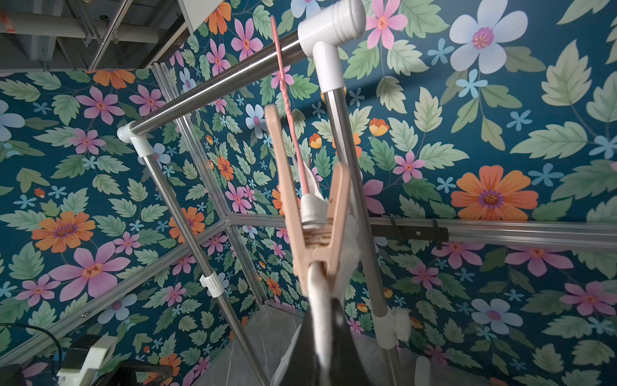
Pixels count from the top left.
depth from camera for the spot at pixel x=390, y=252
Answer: Estimated at 535 mm.
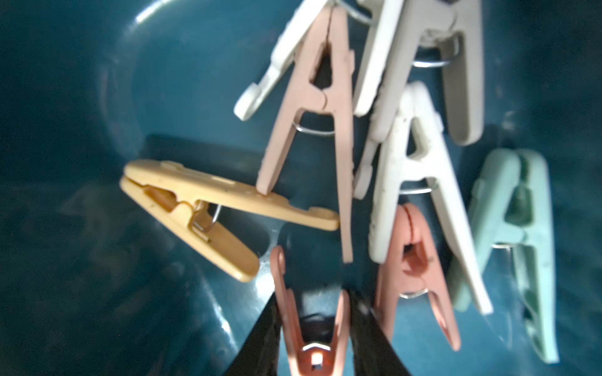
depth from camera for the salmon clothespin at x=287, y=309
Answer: Estimated at 83 mm.
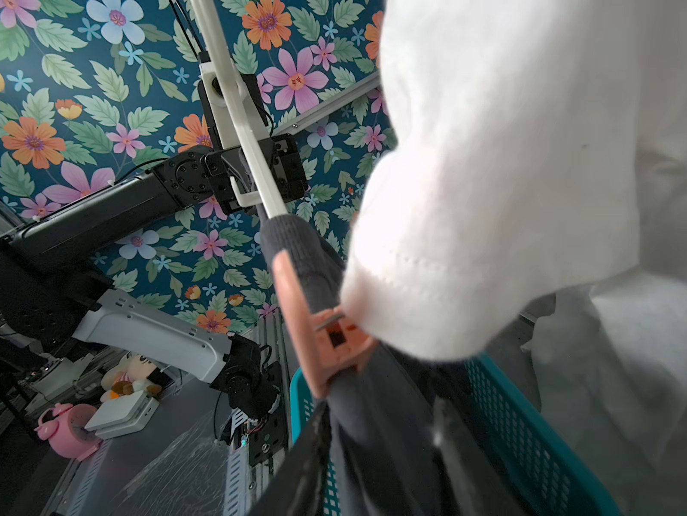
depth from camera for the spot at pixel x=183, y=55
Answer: Estimated at 639 mm.
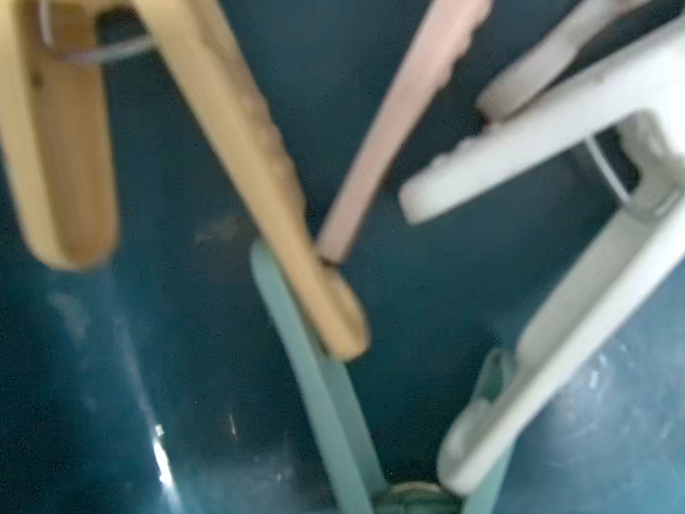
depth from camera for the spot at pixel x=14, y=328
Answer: Estimated at 74 mm.
